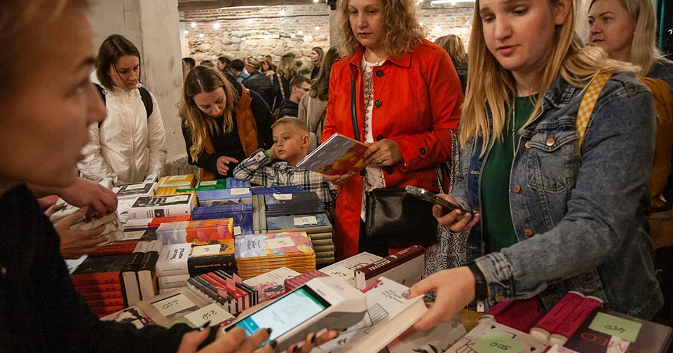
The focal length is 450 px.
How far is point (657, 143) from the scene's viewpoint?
211 cm

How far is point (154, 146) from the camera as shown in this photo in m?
3.79

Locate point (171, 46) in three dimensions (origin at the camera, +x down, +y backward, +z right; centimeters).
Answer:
(-155, -534, -197)

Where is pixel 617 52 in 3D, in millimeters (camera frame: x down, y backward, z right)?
(-730, -2625, 1650)

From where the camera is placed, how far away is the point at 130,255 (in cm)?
165

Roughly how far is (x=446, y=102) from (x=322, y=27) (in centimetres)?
1434

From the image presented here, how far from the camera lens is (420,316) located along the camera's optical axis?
1.01 m

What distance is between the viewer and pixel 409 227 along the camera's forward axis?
2.04 m

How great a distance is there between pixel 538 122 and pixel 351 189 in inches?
48.6

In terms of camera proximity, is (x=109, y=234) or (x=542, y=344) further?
(x=109, y=234)

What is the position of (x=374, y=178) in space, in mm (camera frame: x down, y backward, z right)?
(13, -2365, 202)

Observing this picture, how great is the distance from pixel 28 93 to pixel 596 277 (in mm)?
1447

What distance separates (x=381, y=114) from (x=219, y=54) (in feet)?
48.5

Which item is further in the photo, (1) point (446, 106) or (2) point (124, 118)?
(2) point (124, 118)

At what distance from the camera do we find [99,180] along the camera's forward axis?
319 cm

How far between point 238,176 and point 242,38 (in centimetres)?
1369

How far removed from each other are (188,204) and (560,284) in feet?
5.53

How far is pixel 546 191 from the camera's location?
52.1 inches

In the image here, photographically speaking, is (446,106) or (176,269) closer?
(176,269)

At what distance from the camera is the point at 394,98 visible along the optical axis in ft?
7.45

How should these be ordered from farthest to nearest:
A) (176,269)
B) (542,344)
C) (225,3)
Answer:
1. (225,3)
2. (176,269)
3. (542,344)

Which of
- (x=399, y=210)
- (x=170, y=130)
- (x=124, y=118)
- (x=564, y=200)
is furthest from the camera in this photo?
(x=170, y=130)

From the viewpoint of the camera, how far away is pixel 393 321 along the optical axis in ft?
3.26
